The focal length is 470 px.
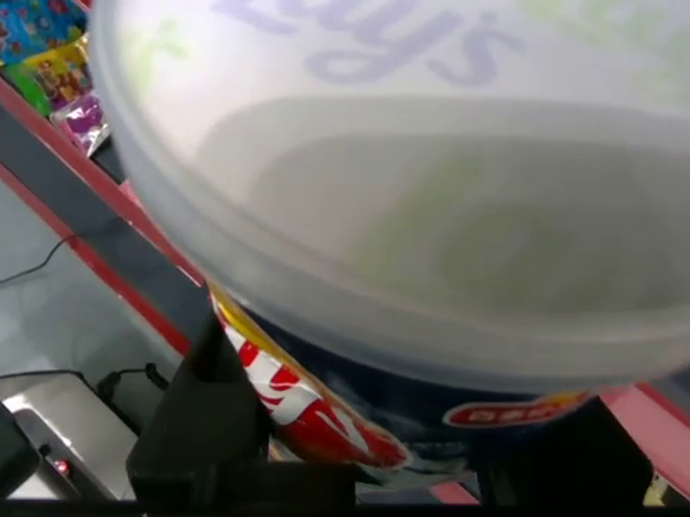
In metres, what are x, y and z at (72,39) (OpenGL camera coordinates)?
(-0.471, 0.379, -0.793)

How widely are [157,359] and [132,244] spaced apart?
0.269m

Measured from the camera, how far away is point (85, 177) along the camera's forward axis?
73.5 cm

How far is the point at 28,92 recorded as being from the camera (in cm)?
72.6

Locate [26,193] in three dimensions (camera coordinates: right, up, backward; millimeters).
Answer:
(-752, 154, -1079)

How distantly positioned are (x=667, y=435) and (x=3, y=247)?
1.267 meters

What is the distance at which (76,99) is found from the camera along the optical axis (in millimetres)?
741

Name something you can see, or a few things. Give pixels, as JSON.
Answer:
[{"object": "dark blue chip can", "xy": [439, 187]}]

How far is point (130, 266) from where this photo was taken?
1.049 metres

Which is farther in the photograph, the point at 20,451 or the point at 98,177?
the point at 98,177

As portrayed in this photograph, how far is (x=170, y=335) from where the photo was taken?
1.031m

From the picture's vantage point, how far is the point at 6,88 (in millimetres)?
741

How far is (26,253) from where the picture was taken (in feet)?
3.518

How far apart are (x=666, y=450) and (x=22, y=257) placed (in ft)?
4.034

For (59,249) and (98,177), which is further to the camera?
(59,249)

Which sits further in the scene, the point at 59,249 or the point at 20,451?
the point at 59,249

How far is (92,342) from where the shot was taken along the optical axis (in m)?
1.032

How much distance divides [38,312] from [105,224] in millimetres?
246
